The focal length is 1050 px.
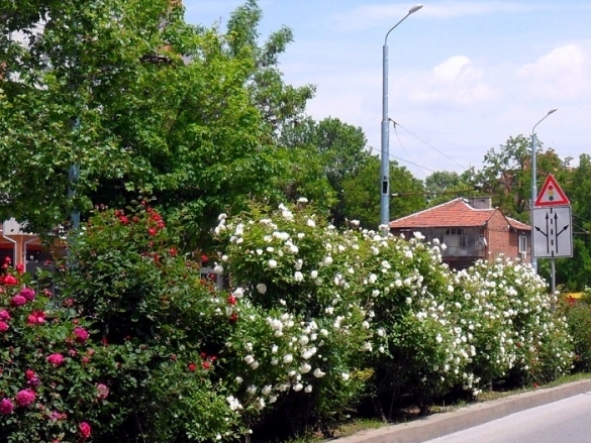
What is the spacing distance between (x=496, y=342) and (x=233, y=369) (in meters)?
6.19

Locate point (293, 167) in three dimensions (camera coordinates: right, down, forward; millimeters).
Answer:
(-64, -1729, 33389)

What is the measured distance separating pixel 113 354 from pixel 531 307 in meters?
10.4

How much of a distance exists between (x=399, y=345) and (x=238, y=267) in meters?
2.55

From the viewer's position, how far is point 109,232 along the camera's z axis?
7924mm

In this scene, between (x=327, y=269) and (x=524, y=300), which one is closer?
(x=327, y=269)

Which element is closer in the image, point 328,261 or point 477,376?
point 328,261

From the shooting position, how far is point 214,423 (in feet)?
28.3

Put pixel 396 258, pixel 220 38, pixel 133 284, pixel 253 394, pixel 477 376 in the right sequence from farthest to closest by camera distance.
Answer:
pixel 220 38 → pixel 477 376 → pixel 396 258 → pixel 253 394 → pixel 133 284

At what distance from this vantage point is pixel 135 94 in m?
19.8

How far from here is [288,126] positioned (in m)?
48.9

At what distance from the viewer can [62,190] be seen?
15.8m

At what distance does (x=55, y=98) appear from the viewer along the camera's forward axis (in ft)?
51.9

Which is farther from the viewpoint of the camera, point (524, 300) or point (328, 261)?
point (524, 300)

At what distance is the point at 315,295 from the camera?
10.2m

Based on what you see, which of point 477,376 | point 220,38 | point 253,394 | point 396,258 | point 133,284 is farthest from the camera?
point 220,38

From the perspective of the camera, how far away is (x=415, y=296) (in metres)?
11.9

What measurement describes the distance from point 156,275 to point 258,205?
9.43ft

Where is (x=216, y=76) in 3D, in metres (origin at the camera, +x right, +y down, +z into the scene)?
(-2.03, -3.76, 27.10)

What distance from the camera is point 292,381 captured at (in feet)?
31.4

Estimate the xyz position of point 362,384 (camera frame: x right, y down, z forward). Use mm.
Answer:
(670, 1647, 10680)

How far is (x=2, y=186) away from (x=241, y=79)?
45.0 ft

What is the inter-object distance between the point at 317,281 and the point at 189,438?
2.22 m
